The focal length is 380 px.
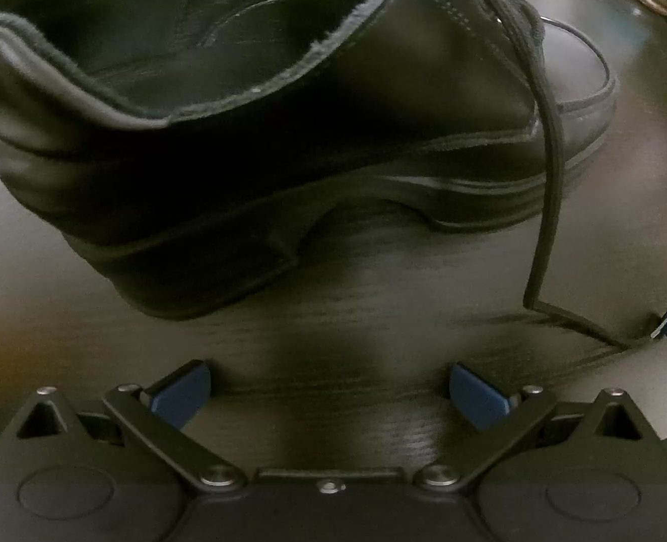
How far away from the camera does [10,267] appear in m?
0.153

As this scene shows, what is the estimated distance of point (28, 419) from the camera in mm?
66

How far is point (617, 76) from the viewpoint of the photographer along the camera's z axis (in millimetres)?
191

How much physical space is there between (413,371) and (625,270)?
0.132 metres

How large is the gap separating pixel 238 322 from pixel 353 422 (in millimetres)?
60

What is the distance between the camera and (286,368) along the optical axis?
143 millimetres

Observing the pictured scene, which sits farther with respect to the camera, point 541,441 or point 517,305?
point 517,305

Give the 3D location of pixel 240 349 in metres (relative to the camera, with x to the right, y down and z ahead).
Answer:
(-0.037, 0.031, 0.145)

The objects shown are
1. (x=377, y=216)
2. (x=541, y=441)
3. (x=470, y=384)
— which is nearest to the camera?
(x=541, y=441)

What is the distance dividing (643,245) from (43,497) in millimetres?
262

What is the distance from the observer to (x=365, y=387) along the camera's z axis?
0.465 feet

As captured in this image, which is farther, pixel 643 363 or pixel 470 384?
pixel 643 363

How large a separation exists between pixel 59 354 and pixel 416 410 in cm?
16.5

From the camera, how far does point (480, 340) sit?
0.481ft

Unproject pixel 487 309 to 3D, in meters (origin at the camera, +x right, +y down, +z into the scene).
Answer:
(0.065, 0.016, 0.150)

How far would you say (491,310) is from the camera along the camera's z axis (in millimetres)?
150

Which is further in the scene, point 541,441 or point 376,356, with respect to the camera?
point 376,356

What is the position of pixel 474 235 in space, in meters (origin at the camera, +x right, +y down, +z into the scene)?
(0.062, -0.016, 0.157)

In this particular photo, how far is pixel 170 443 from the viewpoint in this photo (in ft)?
0.229

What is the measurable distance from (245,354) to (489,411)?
93mm

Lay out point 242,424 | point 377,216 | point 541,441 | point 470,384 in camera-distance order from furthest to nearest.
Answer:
point 377,216, point 242,424, point 470,384, point 541,441

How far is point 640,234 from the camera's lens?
0.162m

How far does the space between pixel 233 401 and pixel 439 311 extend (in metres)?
0.091
